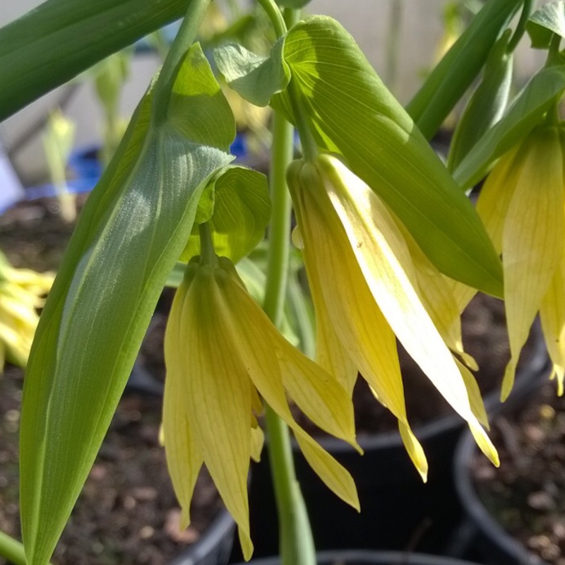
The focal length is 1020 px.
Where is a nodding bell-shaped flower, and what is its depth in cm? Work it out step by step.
Position in the image: (369, 296)
Edge pixels: (304, 163), (496, 462)
Size in pixels = √((496 − 304)² + (462 − 163)²) = 355 px
Physical size ≈ 4.8 cm
Distance = focal length × physical size ÷ size in pixels = 1020 × 4.8 ÷ 355 = 13.8 cm
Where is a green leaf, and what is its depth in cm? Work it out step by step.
Position in the image: (388, 150)
Edge pixels: (294, 27), (498, 294)
Size in pixels = √((498 − 294)² + (294 − 27)²) = 336 px
Physical size ≈ 4.5 cm
Distance = focal length × physical size ÷ size in pixels = 1020 × 4.5 ÷ 336 = 13.7 cm
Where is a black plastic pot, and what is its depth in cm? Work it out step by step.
Position in the image: (383, 487)
Edge pixels: (256, 546), (546, 366)
Size in pixels = √((546 − 256)² + (546 − 366)²) = 341 px
Physical size ≈ 9.7 cm
Distance = focal length × physical size ÷ size in pixels = 1020 × 9.7 ÷ 341 = 29.0 cm
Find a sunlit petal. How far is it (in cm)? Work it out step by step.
Position in the image: (396, 283)
Edge pixels: (326, 156), (483, 431)
Size in pixels = √((483 − 326)² + (431 − 156)²) = 317 px
Physical size ≈ 4.2 cm
Distance = focal length × physical size ÷ size in pixels = 1020 × 4.2 ÷ 317 = 13.5 cm
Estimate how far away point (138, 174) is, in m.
0.130
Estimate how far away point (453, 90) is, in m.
0.147
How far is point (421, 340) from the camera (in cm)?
13.4
